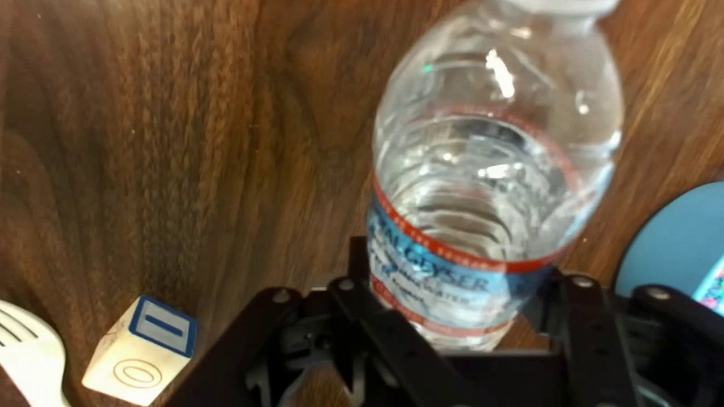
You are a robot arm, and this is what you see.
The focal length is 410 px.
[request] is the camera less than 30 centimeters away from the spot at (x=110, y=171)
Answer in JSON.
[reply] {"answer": true}
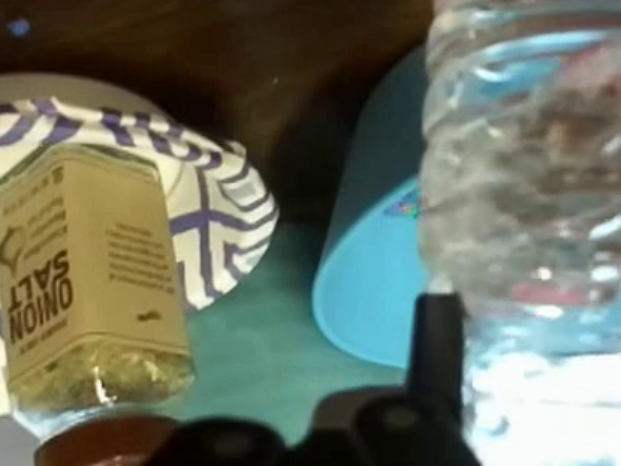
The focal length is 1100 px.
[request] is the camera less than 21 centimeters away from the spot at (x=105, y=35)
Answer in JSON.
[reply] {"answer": false}
